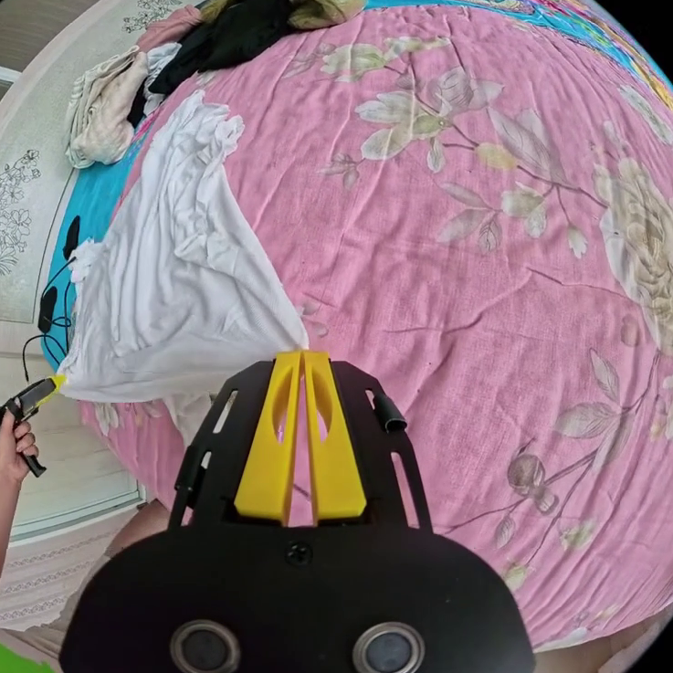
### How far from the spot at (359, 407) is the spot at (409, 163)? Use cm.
20.5cm

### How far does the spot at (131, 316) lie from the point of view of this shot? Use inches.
10.2in

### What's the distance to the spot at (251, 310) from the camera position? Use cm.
20.1cm

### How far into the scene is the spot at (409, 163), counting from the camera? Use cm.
18.7cm

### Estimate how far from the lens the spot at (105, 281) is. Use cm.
31.3cm

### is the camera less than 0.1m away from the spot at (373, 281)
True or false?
false

